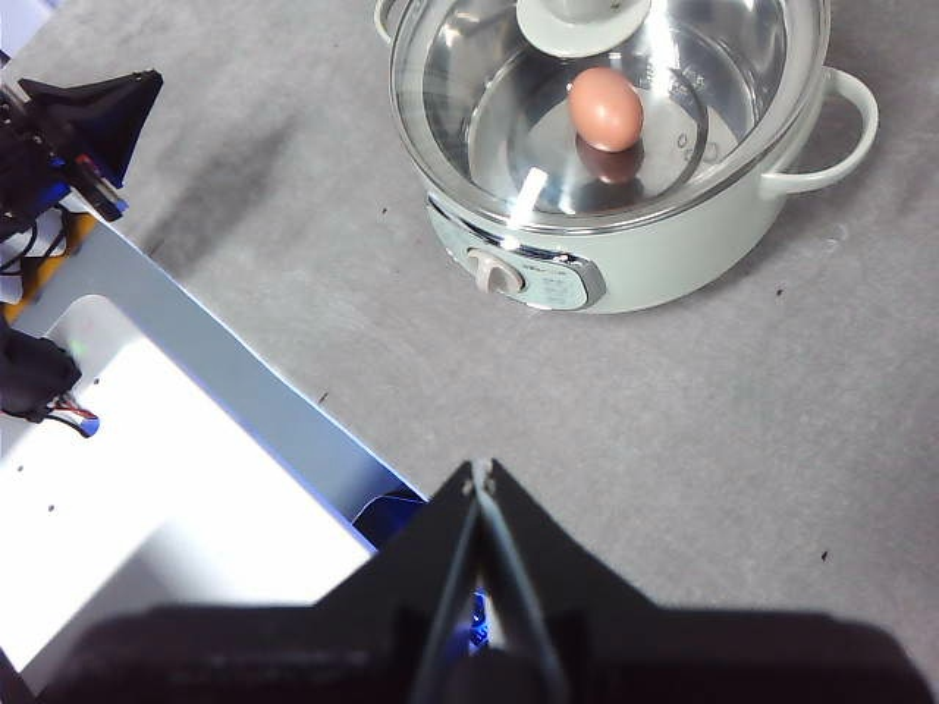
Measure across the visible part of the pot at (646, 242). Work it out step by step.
Physical span ≈ 23.7 cm
Opposite edges: (411, 157), (864, 157)
Apparent span = 864 − 411 = 453 px
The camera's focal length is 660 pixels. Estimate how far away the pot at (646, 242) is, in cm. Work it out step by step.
Distance = focal length × physical span / apparent span = 660 × 23.7 / 453 = 34.5 cm
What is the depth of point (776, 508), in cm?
40.2
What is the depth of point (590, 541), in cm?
42.2
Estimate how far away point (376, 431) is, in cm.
47.9
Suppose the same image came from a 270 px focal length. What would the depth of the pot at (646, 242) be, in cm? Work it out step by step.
Distance = focal length × physical span / apparent span = 270 × 23.7 / 453 = 14.1 cm
